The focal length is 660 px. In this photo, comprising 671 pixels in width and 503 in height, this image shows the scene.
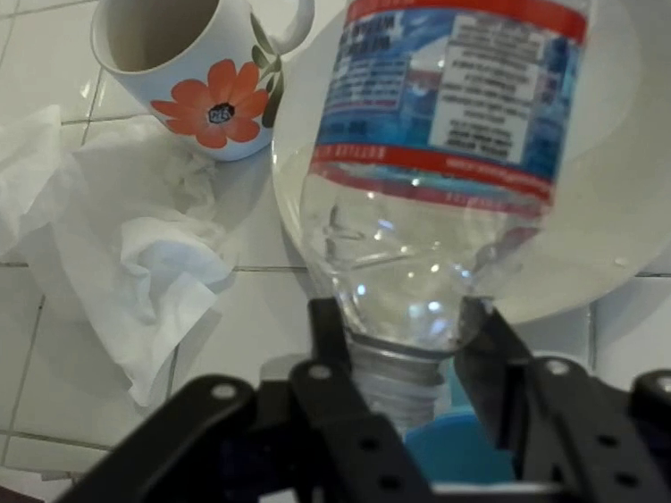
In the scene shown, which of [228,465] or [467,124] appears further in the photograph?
[467,124]

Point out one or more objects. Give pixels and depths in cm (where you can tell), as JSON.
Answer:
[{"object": "clear plastic bottle", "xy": [448, 86]}, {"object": "white mug", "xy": [206, 113], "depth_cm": 35.3}]

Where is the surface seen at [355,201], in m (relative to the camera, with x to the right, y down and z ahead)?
(0.004, -0.011, 0.147)

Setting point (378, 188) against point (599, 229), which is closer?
point (378, 188)

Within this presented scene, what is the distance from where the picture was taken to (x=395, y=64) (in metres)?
0.142

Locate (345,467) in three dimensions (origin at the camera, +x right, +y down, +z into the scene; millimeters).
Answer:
(1, 30, 92)

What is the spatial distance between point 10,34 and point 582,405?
0.566 m

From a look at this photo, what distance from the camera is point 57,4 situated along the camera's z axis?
525mm

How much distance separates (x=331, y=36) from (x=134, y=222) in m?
0.158

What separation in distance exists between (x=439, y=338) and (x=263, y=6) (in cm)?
35.7

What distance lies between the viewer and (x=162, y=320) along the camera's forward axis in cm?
36.0

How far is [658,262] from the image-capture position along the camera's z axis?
310 mm

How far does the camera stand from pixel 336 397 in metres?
0.116

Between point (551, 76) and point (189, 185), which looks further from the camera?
point (189, 185)

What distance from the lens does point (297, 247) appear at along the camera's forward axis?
334 millimetres

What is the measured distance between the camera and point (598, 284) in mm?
288

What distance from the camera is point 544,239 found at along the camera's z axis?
0.317m

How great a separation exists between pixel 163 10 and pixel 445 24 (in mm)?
271
